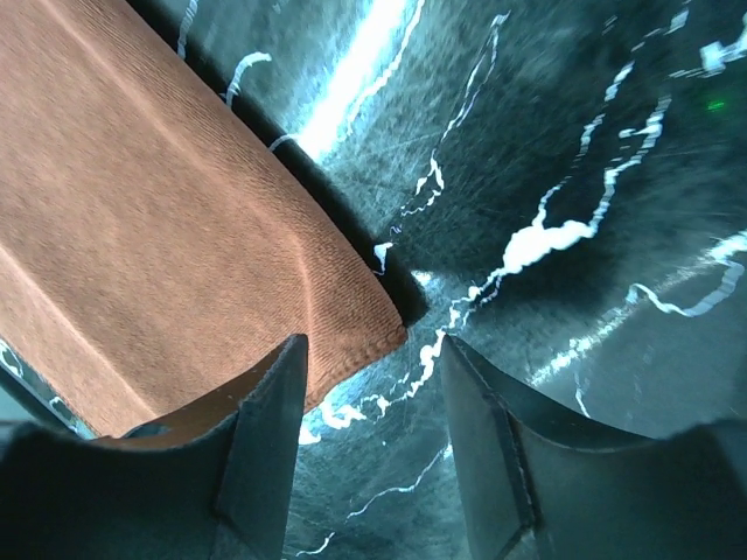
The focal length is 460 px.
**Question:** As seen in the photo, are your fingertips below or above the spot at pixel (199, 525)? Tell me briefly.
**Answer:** The fingertips appear above the spot at pixel (199, 525) in the photo.

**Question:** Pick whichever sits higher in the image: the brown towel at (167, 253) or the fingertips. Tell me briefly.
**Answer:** The brown towel at (167, 253) is higher in the image.

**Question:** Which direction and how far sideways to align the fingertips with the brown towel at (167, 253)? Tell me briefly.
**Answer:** 91 mm left, roughly.

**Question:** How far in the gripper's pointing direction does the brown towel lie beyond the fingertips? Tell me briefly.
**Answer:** About 59 mm.

